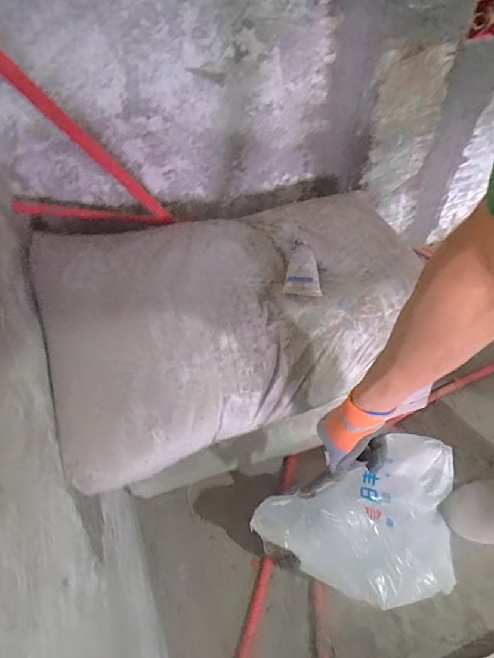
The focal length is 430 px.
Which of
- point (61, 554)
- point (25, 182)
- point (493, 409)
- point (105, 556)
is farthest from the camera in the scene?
point (493, 409)

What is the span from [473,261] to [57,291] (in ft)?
1.669

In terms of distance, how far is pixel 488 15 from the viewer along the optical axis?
77.7 centimetres

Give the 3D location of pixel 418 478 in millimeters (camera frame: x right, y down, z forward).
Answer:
(328, 286, 821)

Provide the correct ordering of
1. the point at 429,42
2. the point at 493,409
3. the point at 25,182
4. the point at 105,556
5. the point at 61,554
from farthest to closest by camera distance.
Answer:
1. the point at 493,409
2. the point at 429,42
3. the point at 25,182
4. the point at 105,556
5. the point at 61,554

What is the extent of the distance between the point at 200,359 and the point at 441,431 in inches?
22.81

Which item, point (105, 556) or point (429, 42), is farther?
point (429, 42)

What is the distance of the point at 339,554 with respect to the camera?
680 mm

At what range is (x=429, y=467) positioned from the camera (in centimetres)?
83.6

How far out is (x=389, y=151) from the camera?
0.944 metres

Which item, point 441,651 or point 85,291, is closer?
point 85,291

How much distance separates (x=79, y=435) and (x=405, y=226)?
966 millimetres

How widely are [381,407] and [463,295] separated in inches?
6.77

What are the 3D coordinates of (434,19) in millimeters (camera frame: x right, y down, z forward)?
(326, -539, 747)

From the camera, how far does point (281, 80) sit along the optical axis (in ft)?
2.438

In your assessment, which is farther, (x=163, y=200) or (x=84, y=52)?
(x=163, y=200)

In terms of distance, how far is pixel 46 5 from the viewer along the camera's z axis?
0.518m

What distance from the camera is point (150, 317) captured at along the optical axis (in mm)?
597

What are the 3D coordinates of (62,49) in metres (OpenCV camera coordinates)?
(-0.247, -0.374, 0.575)

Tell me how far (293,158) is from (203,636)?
2.938 feet

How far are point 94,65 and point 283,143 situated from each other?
363mm

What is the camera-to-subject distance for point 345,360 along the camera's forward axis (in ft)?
2.062

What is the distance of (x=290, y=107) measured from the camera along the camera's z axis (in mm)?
787
